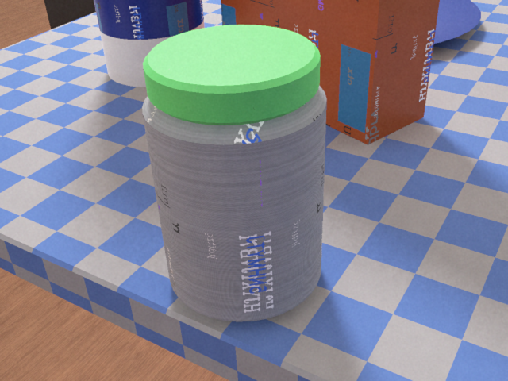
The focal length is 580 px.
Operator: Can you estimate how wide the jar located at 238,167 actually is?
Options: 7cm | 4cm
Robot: 7cm
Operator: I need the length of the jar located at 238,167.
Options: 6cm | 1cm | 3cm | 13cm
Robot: 13cm
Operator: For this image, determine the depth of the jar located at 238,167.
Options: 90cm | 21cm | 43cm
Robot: 21cm
